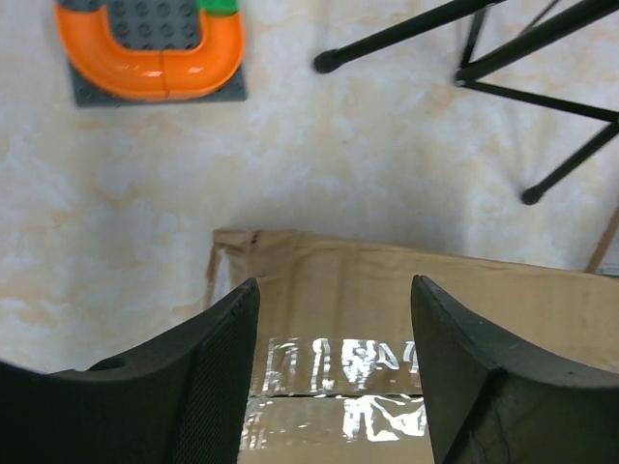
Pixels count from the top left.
The range from the camera to pixel column 51, row 170 is 32 centimetres.
Between pixel column 386, row 284 and pixel column 466, row 230, the one lying at greater depth is pixel column 466, row 230.
The camera sees pixel column 448, row 434 at a depth of 10 centimetres.
The real-world distance between pixel column 466, row 230 and pixel column 51, row 170 is approximately 38 centimetres.
Pixel column 240, row 402 lies at roughly 12 centimetres from the camera.
From the camera's viewpoint, the closer of pixel column 224, row 139 and pixel column 476, row 195 is pixel column 224, row 139.
Between pixel column 224, row 139 and pixel column 448, row 434, the distance is 31 centimetres.
A string stretched from pixel column 476, row 195 to pixel column 386, row 284 would measure 29 centimetres.
